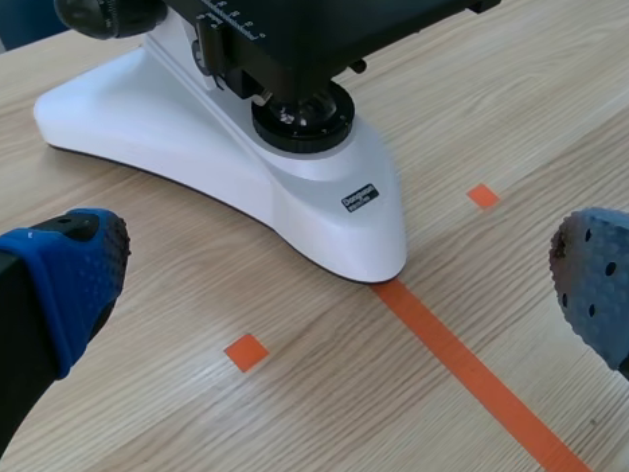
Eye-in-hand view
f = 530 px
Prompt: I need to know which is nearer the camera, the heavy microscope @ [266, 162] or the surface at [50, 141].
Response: the heavy microscope @ [266, 162]

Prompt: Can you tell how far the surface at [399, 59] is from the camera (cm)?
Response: 50.9 centimetres

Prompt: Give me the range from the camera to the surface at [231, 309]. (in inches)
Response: 13.3 inches

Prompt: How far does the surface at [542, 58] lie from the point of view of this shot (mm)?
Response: 524 millimetres

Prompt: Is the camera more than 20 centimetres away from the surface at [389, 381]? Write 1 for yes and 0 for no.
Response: 1

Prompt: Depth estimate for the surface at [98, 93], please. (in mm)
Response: 372 millimetres

